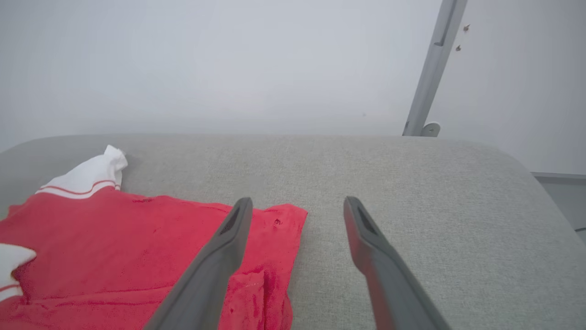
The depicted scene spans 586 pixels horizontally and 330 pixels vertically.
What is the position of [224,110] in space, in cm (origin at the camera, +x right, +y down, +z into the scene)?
(-16.9, -13.2, 55.9)

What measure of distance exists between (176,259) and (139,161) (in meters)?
0.246

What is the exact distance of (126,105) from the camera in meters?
0.588

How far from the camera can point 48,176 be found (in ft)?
1.355

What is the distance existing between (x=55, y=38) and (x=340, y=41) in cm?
65.2

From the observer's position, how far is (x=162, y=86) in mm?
542

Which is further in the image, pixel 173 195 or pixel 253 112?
pixel 253 112

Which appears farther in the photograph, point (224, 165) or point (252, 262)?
point (224, 165)

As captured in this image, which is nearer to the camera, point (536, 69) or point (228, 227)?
point (228, 227)

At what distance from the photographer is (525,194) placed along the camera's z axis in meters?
0.284

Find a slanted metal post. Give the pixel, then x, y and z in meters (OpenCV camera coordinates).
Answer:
(433, 68), at (0.317, -0.212, 0.498)

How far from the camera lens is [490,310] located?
194mm

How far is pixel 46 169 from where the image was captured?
43.2cm

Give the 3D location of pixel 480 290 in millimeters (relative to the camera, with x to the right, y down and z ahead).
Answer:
(180, 122, 207)

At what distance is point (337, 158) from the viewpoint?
36.1 cm

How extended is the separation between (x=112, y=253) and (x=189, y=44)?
16.68 inches

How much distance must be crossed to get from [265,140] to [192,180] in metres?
0.143

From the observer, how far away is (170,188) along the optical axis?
0.342 metres
